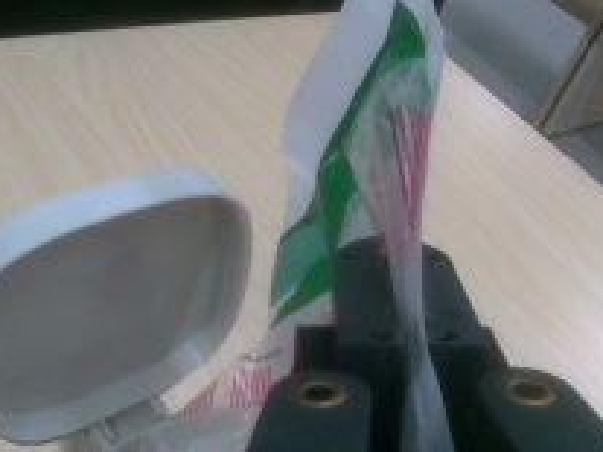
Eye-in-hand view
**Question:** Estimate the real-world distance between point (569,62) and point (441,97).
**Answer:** approximately 127.6cm

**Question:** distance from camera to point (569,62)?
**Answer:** approximately 166.2cm

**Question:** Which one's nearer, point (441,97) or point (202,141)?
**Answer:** point (202,141)

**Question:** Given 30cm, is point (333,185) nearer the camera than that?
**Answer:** yes

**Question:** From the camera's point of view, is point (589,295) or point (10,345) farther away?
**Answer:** point (589,295)

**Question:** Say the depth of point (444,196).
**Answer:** approximately 46.9cm

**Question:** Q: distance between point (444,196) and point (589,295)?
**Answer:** approximately 12.3cm

